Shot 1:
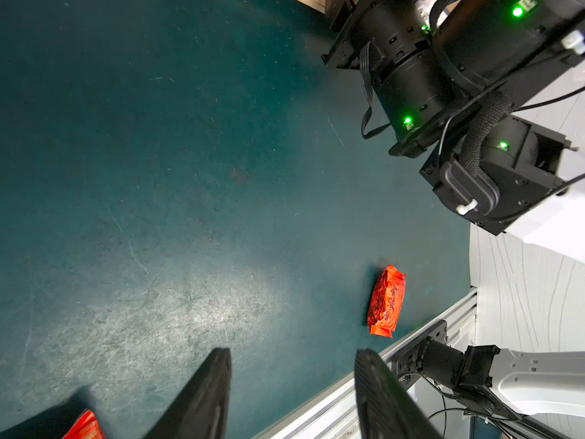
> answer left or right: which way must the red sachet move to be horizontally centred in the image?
Left
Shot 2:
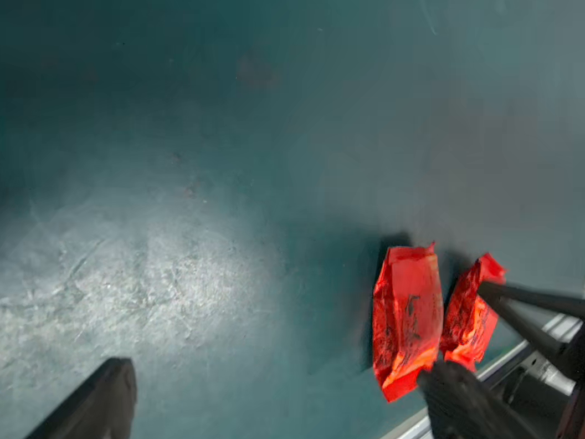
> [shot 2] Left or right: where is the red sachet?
Right
